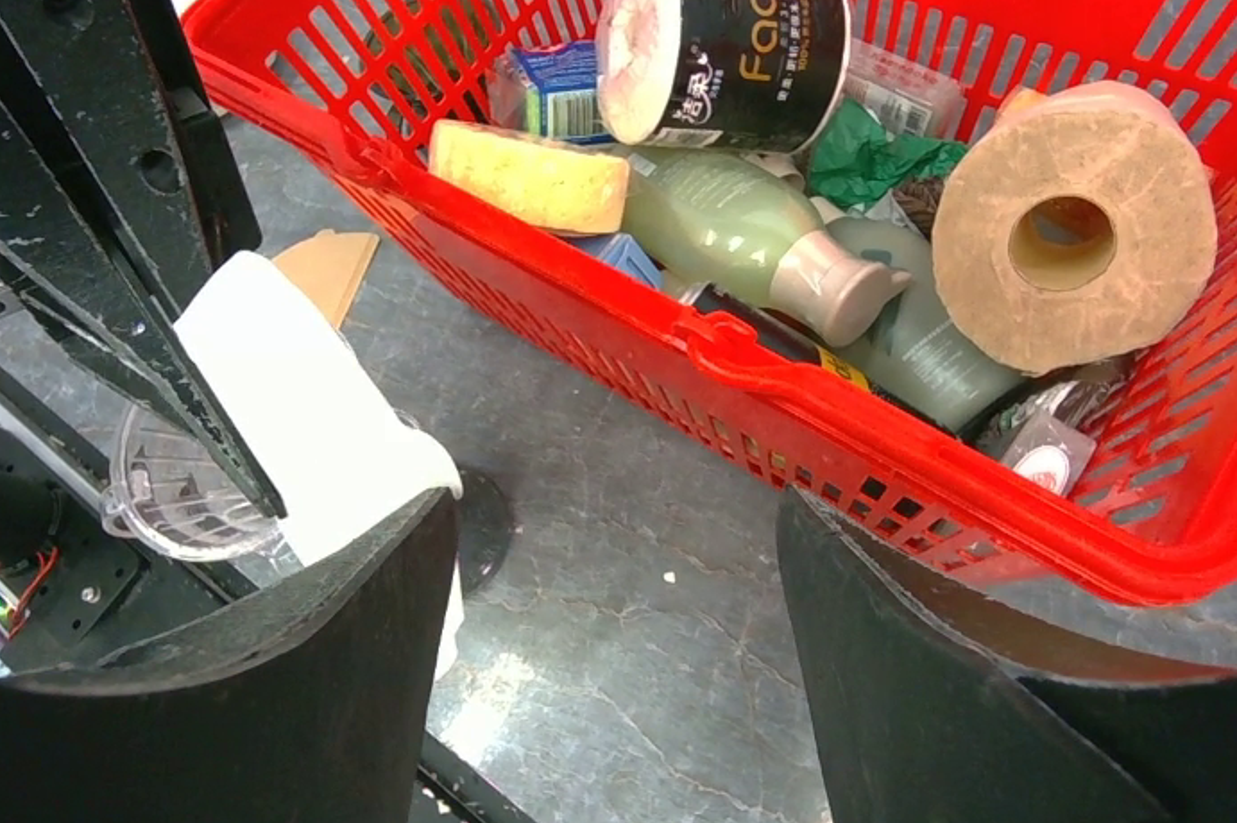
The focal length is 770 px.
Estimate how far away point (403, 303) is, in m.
0.559
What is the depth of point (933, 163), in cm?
45.3
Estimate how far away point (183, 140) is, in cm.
18.1
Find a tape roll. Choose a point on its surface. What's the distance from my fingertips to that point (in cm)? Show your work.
Where the fingertips would meet: at (614, 506), depth ≈ 14.9 cm
Tape roll: at (1073, 224), depth ≈ 34.0 cm
Ahead = object depth - fingertip depth = 34.0 - 14.9 = 19.1 cm
Right of the fingertips ≈ 20.1 cm
Down from the fingertips ≈ -10.2 cm
Straight-line distance = sqrt(ahead^2 + right^2 + down^2) = sqrt(19.1^2 + 20.1^2 + (-10.2)^2) = 29.5 cm
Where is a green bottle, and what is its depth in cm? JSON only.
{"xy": [720, 220], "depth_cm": 41.5}
